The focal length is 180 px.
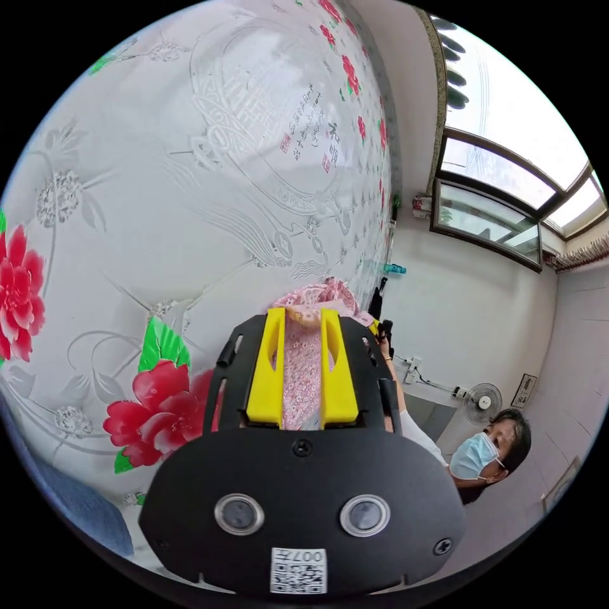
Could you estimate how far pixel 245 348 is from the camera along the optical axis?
3.43 inches

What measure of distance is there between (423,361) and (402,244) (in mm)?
1221

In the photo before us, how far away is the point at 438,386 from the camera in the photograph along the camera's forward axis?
1459mm

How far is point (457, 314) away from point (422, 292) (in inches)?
16.82

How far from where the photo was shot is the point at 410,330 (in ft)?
5.339

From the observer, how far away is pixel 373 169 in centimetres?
51.9

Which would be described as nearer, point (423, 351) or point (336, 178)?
point (336, 178)

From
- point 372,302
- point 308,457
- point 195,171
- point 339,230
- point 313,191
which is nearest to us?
point 308,457

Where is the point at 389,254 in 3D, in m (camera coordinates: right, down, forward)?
(0.851, -0.576, 1.692)

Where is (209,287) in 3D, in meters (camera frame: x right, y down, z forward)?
(-0.081, -0.019, 0.134)

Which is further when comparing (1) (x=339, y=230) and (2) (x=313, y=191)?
(1) (x=339, y=230)

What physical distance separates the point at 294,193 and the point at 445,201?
1832mm

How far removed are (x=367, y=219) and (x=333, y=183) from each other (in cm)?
35.0

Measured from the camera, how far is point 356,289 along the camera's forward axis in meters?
0.656

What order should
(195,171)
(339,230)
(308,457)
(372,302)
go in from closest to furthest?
(308,457) < (195,171) < (339,230) < (372,302)

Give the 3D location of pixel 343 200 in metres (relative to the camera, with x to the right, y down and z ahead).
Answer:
(0.079, -0.237, 0.342)

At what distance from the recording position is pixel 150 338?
0.095 metres

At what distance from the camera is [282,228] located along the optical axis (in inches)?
7.77

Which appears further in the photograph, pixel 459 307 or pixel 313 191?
pixel 459 307

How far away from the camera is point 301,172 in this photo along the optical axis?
19.5 cm

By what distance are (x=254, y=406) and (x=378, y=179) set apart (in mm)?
895

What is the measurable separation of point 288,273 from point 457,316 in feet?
6.243

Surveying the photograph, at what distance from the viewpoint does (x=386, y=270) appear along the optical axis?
1.679 metres
